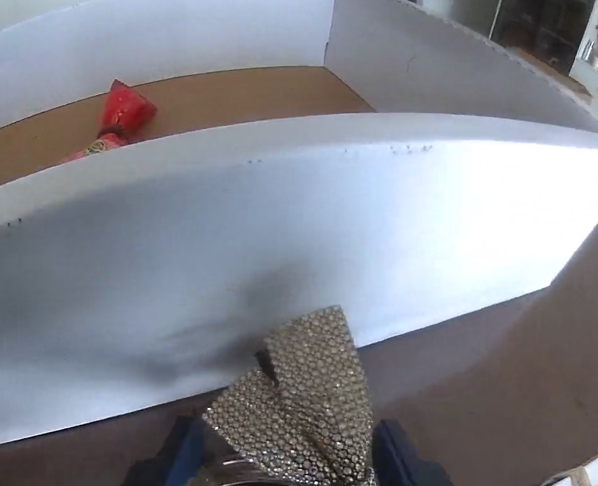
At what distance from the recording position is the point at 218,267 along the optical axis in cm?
9.1

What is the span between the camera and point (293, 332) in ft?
0.31

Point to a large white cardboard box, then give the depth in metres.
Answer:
(215, 246), 0.085 metres

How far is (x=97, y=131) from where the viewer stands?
0.25 m

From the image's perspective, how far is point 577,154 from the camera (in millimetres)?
109

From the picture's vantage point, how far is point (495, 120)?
0.10 m

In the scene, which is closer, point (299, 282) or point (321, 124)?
point (321, 124)

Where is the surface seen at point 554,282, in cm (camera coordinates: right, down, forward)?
(15.5, 1.6, 20.1)

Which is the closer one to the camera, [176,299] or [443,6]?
[176,299]

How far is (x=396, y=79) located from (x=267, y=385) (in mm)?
249

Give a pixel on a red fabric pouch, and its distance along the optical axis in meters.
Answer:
(126, 109), 0.234 meters

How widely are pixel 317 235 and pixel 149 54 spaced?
300 millimetres

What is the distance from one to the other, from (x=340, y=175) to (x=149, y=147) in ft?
0.13

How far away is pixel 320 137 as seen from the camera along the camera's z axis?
7.7 centimetres

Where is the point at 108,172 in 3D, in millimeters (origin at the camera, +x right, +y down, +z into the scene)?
(-34, -14, 64)

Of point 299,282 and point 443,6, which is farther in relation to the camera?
point 443,6

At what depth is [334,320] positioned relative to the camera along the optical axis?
0.321 ft

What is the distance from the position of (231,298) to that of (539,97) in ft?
0.58

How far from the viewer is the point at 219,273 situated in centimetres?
9.3
